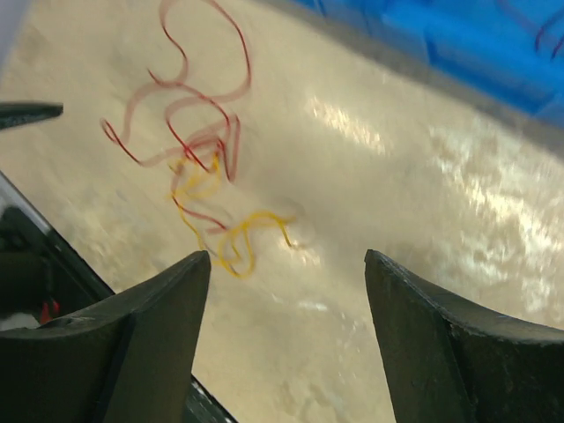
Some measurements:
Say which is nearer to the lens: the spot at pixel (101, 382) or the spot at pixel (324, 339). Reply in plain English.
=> Of the two, the spot at pixel (101, 382) and the spot at pixel (324, 339), the one nearest the camera is the spot at pixel (101, 382).
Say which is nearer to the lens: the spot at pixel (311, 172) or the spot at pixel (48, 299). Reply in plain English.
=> Of the two, the spot at pixel (311, 172) and the spot at pixel (48, 299), the one nearest the camera is the spot at pixel (311, 172).
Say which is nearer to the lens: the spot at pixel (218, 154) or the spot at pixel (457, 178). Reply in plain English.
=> Of the two, the spot at pixel (218, 154) and the spot at pixel (457, 178), the one nearest the camera is the spot at pixel (457, 178).
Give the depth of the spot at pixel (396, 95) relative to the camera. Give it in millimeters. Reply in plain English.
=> The camera sees the spot at pixel (396, 95) at a depth of 243 mm.
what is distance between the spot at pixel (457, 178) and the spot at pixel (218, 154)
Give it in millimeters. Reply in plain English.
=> The spot at pixel (457, 178) and the spot at pixel (218, 154) are 188 mm apart.
